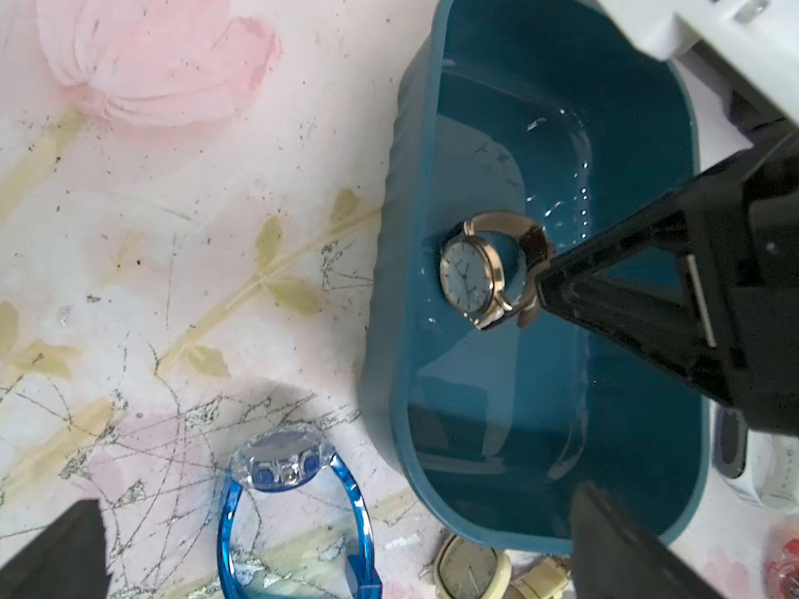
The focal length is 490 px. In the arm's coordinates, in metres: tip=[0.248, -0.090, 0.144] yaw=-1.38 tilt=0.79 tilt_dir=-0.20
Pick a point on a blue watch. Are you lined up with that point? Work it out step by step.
Blue watch: pixel (281, 459)
Where the gripper would land, going straight down: (242, 453)
Offset right in the image ≈ 0.013 m
Offset up in the image ≈ -0.001 m
Image right, in the arm's axes = (cos(yaw), sin(yaw)) = (cos(-1.38), sin(-1.38)) = (0.190, -0.982)
Image up, in the arm's axes = (-sin(yaw), cos(yaw)) = (0.982, 0.190)
Move = offset right × image right + offset up × image up = 0.013 × (0.190, -0.982) + (-0.001) × (0.982, 0.190) = (0.001, -0.013) m
New position = tip + move = (0.248, -0.090) + (0.001, -0.013) = (0.249, -0.103) m
Distance to move = √(0.001² + (-0.013)²) = 0.013 m
Lined up (within 0.02 m)? 0.013 < 0.02, so yes
